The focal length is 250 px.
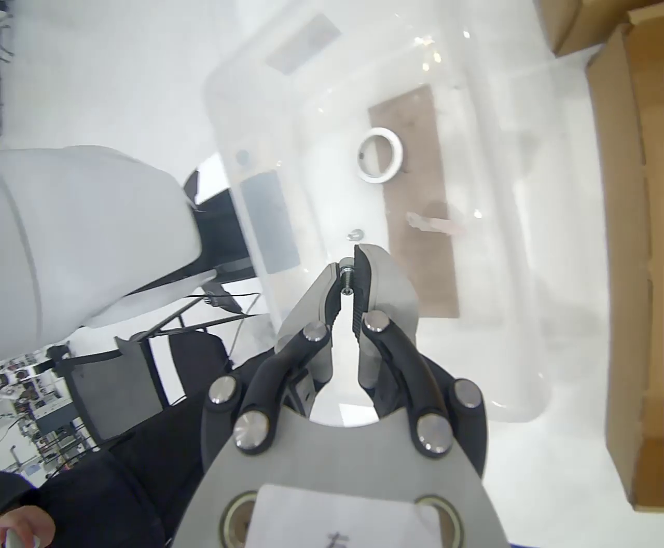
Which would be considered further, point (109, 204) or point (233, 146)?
point (109, 204)

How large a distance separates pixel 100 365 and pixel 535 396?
1527 mm

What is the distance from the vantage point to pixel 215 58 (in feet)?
3.546

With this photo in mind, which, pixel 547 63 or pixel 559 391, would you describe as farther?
pixel 559 391

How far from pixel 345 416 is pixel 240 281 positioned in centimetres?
70.5

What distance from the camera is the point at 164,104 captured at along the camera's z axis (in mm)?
1292

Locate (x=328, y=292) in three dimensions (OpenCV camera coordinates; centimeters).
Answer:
(-0.5, 1.3, 10.7)

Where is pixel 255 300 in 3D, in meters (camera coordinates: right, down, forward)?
(-0.317, 0.141, 0.909)

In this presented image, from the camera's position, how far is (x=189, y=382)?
1.176m

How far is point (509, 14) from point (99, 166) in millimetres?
429

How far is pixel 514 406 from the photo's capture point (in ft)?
0.796

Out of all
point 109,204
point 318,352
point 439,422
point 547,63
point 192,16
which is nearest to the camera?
point 439,422

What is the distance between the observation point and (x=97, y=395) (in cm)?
98.3

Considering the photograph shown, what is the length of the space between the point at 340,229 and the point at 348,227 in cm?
1.1

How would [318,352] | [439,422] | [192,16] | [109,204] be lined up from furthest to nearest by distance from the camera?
[192,16], [109,204], [318,352], [439,422]

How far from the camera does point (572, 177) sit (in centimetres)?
18.6

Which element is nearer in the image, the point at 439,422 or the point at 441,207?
the point at 439,422

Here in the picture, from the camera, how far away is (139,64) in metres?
1.320

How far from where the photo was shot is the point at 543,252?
20.5 centimetres

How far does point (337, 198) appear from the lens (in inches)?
10.88

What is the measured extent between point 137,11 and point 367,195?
83.06 inches

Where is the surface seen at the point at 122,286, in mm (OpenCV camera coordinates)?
(-260, 28, 274)

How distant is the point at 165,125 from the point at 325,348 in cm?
179.2
